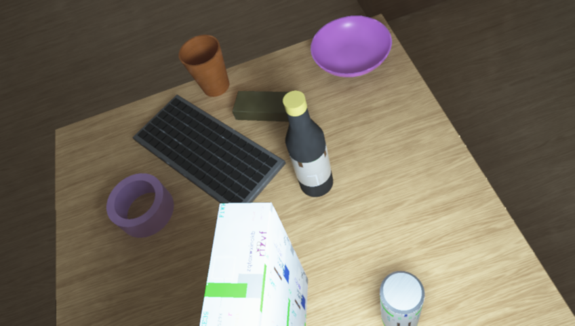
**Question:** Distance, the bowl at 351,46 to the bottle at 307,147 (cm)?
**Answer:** 37.6 cm or so.

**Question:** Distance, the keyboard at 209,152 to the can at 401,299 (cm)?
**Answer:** 46.2 cm or so.

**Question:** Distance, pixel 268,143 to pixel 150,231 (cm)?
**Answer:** 26.7 cm or so.

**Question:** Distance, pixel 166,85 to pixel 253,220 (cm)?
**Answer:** 185.3 cm or so.

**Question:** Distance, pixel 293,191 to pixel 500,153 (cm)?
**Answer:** 118.1 cm or so.

